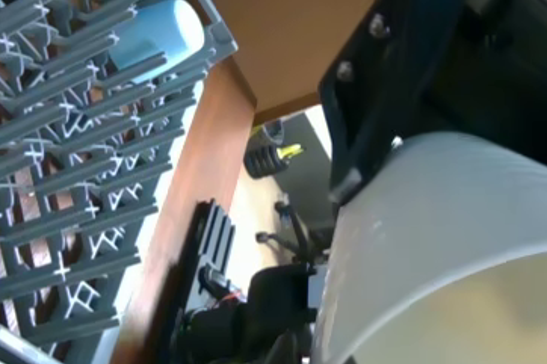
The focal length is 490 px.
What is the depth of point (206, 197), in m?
0.665
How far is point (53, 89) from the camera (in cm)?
39.2
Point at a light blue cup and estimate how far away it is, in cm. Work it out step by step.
Location: (156, 37)
Edge pixels: (115, 65), (195, 14)
Size in the image = sqrt((195 - 115)^2 + (65 - 14)^2) = 95 px
True size ≈ 10.1 cm
Distance = focal length * true size / size in the image = 490 * 10.1 / 95 = 52.1 cm
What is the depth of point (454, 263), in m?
0.066
